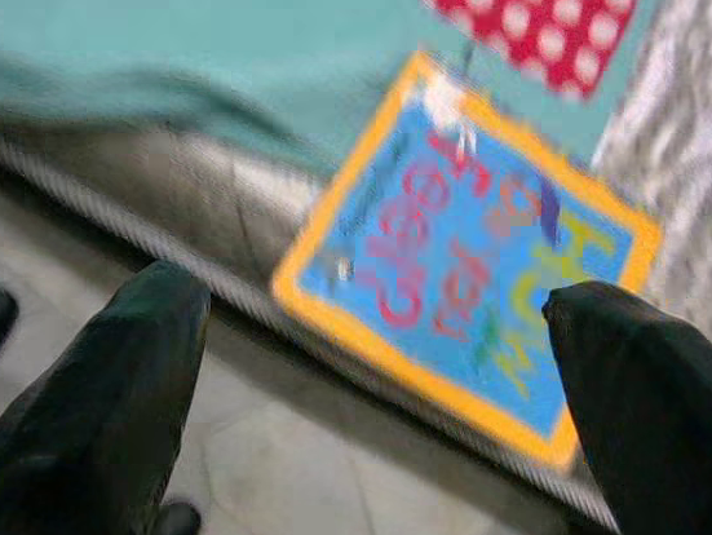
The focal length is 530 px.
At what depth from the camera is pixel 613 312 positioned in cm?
8.2

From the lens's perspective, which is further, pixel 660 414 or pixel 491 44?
pixel 491 44

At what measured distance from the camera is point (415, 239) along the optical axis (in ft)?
0.945

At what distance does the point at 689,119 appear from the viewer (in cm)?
36.9

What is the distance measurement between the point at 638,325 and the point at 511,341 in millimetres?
224

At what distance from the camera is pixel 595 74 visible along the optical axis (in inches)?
13.83

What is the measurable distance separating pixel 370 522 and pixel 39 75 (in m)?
0.641

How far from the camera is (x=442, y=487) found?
72.2 centimetres

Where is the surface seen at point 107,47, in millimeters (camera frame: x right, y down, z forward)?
(-124, -110, 260)

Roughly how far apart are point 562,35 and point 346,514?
60.1 cm

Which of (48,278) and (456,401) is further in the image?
(48,278)

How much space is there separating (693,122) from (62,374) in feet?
1.383

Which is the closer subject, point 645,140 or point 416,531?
point 645,140

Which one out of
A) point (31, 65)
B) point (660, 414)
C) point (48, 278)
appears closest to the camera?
point (660, 414)

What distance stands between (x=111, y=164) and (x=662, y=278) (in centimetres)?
34.1

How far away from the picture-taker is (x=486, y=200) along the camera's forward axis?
0.992 ft

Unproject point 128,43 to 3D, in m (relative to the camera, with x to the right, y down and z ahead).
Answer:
(-0.116, -0.114, 0.264)

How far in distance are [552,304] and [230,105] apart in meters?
0.219

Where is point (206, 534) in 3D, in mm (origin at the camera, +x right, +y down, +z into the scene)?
(-186, 331, 642)

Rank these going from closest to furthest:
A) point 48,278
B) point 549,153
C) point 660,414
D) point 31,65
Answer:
point 660,414, point 31,65, point 549,153, point 48,278

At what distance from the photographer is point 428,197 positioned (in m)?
0.293

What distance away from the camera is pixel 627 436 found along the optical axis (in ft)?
0.253

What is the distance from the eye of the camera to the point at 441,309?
28.7 cm
